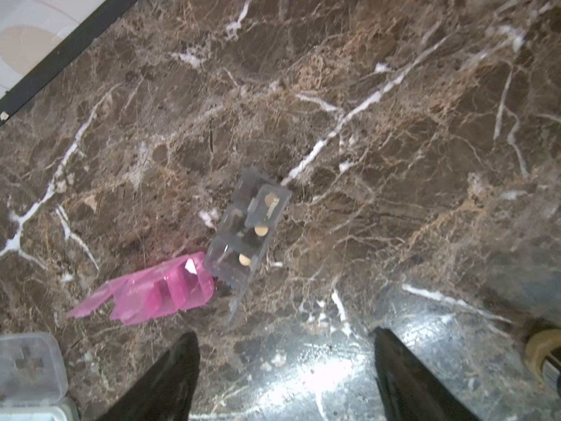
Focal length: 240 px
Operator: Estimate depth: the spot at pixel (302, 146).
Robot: 19 centimetres
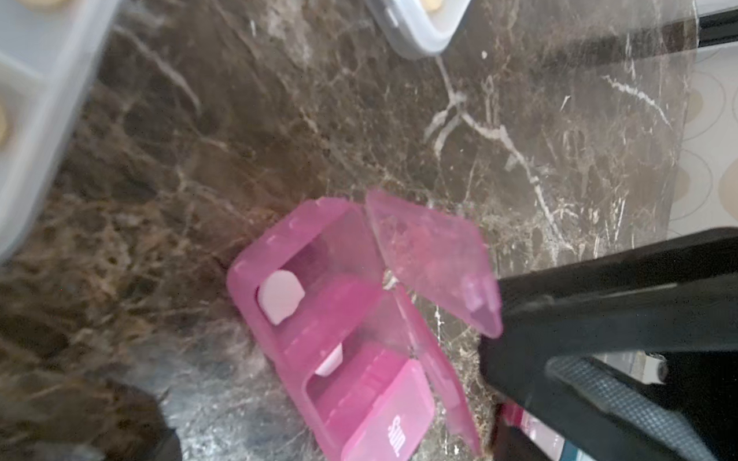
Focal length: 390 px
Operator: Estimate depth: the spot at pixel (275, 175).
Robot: 11 centimetres
